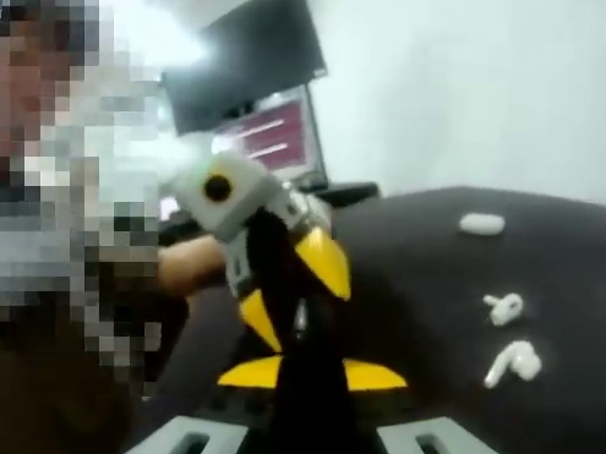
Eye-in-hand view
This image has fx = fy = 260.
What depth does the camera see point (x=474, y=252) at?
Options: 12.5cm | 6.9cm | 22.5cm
22.5cm

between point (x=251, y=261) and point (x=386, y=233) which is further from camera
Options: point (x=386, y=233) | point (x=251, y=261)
point (x=386, y=233)

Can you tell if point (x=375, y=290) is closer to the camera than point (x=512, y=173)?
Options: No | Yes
Yes

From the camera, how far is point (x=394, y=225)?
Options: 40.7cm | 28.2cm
40.7cm

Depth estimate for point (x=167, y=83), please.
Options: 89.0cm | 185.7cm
89.0cm

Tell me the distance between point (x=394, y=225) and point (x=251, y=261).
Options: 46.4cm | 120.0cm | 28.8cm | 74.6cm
28.8cm

